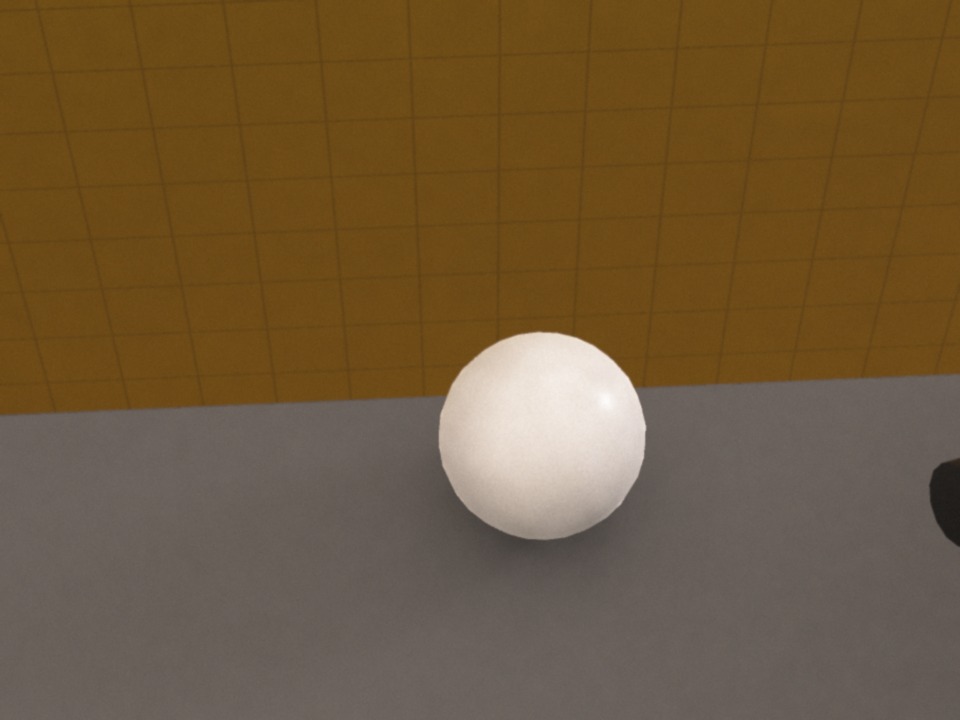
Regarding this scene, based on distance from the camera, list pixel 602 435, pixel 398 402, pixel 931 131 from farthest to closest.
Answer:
pixel 931 131
pixel 398 402
pixel 602 435

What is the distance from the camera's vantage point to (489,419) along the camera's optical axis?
25.54 inches

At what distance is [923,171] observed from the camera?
1200 mm

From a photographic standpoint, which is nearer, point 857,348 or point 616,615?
point 616,615

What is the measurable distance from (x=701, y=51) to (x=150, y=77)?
0.27m

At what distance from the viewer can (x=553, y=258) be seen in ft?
4.08

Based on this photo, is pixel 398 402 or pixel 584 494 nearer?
pixel 584 494

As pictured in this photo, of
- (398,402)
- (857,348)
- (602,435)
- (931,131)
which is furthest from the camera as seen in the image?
(857,348)

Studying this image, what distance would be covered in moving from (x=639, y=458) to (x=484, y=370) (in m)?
0.05

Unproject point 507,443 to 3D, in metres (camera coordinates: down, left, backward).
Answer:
(0.024, -0.008, -0.645)

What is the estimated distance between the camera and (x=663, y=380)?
1347 mm

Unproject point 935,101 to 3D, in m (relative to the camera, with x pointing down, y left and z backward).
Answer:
(-0.132, -0.232, -1.154)

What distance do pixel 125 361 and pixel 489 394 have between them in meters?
0.69

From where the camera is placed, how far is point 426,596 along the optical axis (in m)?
0.68

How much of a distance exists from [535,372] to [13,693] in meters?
0.18

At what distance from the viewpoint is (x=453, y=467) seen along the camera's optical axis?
66.1 cm

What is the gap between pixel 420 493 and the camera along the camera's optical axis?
69.9 cm

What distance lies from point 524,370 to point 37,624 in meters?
0.16

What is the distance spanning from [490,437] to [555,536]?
0.04 metres

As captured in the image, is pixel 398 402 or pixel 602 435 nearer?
pixel 602 435

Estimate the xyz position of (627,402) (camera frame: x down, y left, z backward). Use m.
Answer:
(0.012, -0.043, -0.659)

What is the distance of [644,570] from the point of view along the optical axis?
0.68 meters

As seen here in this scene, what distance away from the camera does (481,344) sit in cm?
130.8
